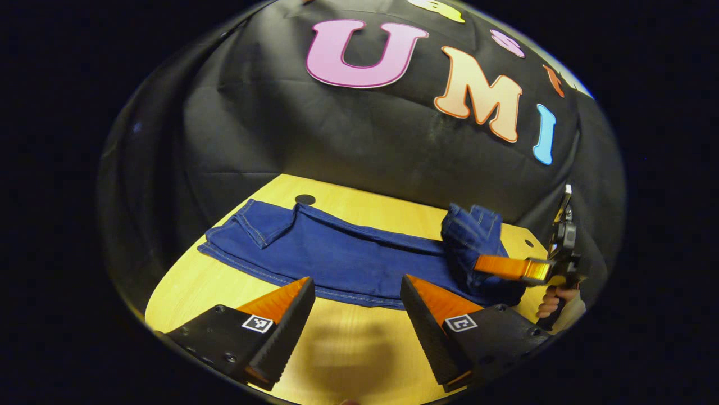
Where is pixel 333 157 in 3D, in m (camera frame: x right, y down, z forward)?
(-0.074, -0.160, 0.501)

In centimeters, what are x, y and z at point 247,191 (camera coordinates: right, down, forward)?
(-38.6, -5.5, 53.3)

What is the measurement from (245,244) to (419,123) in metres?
0.516

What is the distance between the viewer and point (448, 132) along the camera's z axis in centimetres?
41.8

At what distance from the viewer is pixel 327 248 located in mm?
318

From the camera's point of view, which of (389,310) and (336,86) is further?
(336,86)

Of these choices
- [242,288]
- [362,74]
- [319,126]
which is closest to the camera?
[242,288]

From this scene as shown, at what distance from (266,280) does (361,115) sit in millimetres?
473

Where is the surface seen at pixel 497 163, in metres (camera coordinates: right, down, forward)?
(0.452, -0.154, 0.444)

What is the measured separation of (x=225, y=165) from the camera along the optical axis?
0.476 metres

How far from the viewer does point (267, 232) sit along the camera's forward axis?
0.310m

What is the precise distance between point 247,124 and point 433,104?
560mm

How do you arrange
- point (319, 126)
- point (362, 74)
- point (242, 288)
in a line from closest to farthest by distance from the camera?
point (242, 288), point (362, 74), point (319, 126)

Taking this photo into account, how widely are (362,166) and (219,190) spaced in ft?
1.684

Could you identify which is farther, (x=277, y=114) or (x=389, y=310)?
(x=277, y=114)

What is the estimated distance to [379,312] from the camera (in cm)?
21.9

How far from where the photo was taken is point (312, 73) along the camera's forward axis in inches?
14.09

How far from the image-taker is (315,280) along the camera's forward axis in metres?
0.244

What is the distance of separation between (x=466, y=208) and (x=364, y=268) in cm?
45.7

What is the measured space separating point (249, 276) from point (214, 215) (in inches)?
19.40

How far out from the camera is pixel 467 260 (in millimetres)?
265

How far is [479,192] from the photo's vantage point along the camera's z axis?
505mm

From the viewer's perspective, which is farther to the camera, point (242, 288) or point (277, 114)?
point (277, 114)
